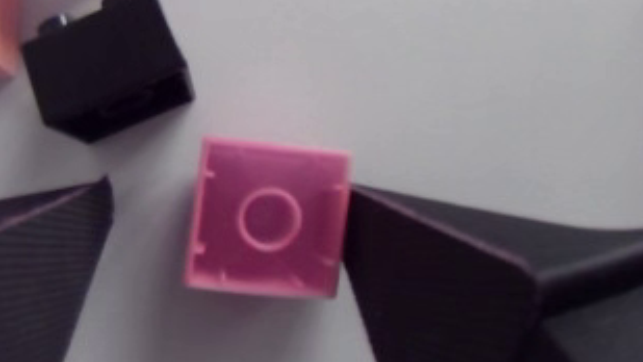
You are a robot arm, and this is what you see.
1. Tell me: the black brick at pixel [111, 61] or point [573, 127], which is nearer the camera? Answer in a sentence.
Of point [573, 127] and the black brick at pixel [111, 61], the one nearer the lens is the black brick at pixel [111, 61].
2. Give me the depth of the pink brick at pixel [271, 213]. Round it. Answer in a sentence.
The camera sees the pink brick at pixel [271, 213] at a depth of 10 centimetres.
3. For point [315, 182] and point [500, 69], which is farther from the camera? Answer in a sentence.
Given point [315, 182] and point [500, 69], the farther one from the lens is point [500, 69].
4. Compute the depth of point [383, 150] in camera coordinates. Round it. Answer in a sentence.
Relative to the camera, point [383, 150] sits at a depth of 13 centimetres.
